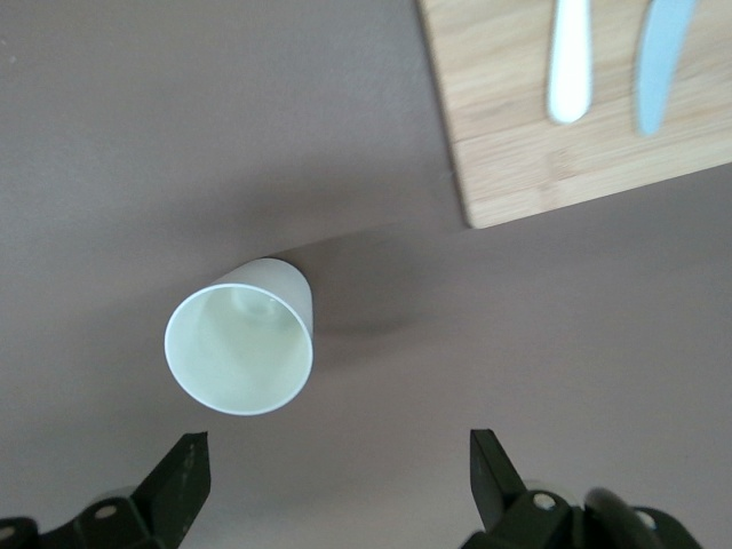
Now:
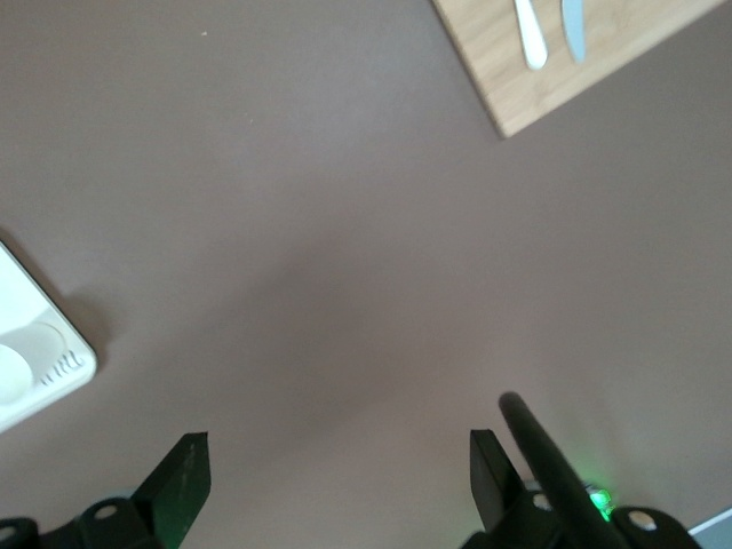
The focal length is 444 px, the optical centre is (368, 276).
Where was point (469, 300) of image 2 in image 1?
[346, 462]
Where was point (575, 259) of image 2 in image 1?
[537, 449]
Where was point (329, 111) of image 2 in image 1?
[166, 90]
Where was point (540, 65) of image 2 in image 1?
[571, 118]
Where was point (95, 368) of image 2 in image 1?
out of view
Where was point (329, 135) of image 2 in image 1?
[158, 133]
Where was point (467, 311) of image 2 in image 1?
[338, 477]
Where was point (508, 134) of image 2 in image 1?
[479, 223]
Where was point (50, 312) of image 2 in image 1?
out of view
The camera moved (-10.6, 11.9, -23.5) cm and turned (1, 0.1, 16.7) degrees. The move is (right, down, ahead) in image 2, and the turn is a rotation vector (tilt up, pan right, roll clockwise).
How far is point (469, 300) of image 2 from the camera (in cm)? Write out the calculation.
Match in image 1: (346, 462)
Lens distortion: small
Corrected for the turn = (346, 462) rotated by (-1, -0.1, -16.7) degrees = (401, 470)
Parallax in y = 470 - 300 = 170 px
Pixels from centre = 470 - 276 = 194 px
Depth = (focal length * move down - pixels from centre * move ahead) / parallax = (444 * 11.9 - 194 * (-23.5)) / 170 = (5283.6 - (-4559)) / 170 = 9842.6 / 170 = 57.9 cm
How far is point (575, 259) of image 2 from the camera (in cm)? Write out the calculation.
Match in image 1: (537, 449)
Lens distortion: small
Corrected for the turn = (537, 449) rotated by (-1, -0.1, -16.7) degrees = (581, 402)
Parallax in y = 402 - 259 = 143 px
Pixels from centre = 402 - 276 = 126 px
Depth = (focal length * move down - pixels from centre * move ahead) / parallax = (444 * 11.9 - 126 * (-23.5)) / 143 = (5283.6 - (-2961)) / 143 = 8244.6 / 143 = 57.7 cm
